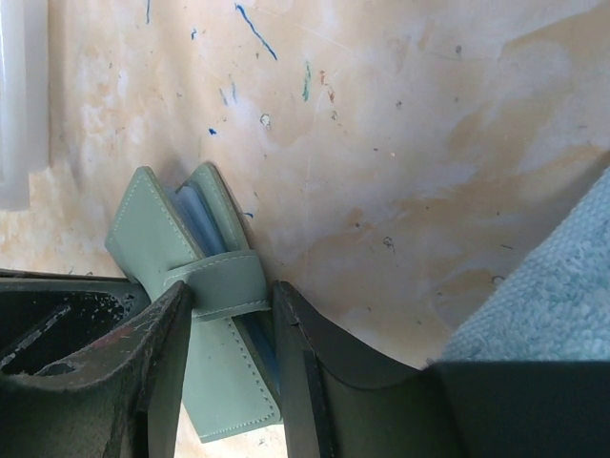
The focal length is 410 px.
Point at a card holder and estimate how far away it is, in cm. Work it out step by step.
Location: (172, 229)
Edges: (141, 167), (267, 425)
Apparent size = √((267 − 141)² + (425 − 167)²) = 287 px
Actual size ≈ 10.8 cm
Depth = focal length × actual size / apparent size = 410 × 10.8 / 287 = 15.4 cm
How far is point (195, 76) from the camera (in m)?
0.155
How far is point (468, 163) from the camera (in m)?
0.102
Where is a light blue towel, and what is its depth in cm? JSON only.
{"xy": [565, 312], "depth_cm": 7.7}
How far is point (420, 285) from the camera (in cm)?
11.8
